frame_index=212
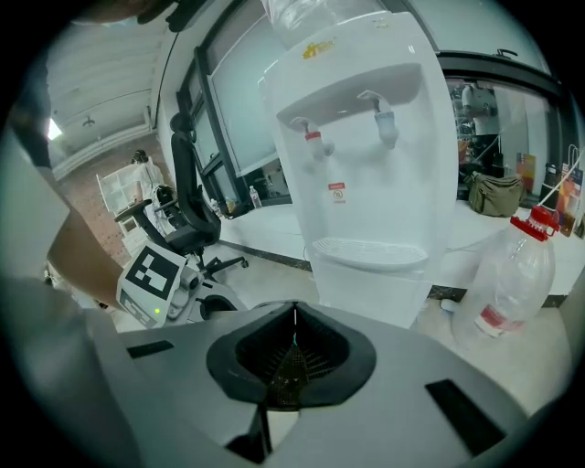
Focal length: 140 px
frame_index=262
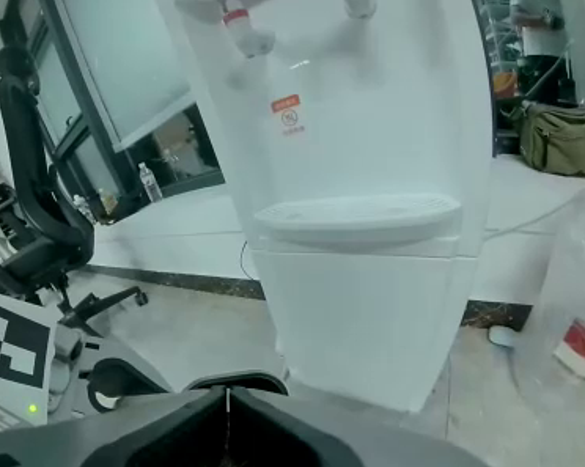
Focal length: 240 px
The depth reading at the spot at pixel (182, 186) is 1.163 m.
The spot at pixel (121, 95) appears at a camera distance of 1.022 m.
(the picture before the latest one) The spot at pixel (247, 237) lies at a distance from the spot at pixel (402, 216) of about 1.207 m.
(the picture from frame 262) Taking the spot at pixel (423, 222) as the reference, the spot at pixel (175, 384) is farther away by 0.350 m.
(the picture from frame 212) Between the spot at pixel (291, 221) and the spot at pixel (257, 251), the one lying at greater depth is the spot at pixel (257, 251).
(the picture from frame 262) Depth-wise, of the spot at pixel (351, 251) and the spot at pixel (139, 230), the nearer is the spot at pixel (351, 251).
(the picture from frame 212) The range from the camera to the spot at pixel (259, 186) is 1.383 m.
